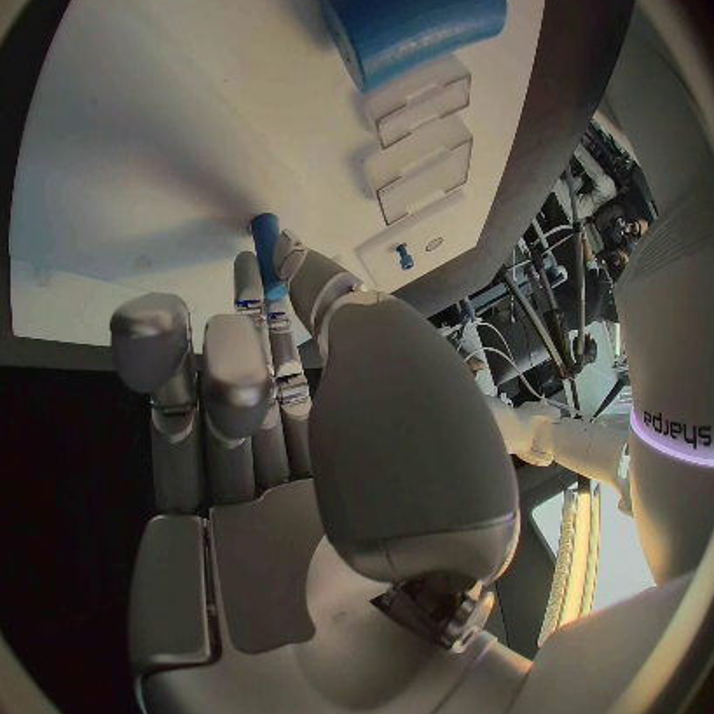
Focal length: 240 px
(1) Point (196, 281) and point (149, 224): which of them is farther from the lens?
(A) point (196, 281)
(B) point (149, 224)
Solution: A
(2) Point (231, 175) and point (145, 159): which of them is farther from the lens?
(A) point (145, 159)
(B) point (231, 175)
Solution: B
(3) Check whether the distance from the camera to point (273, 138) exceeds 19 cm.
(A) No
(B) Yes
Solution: A
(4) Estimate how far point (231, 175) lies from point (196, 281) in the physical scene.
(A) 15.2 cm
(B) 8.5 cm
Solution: B
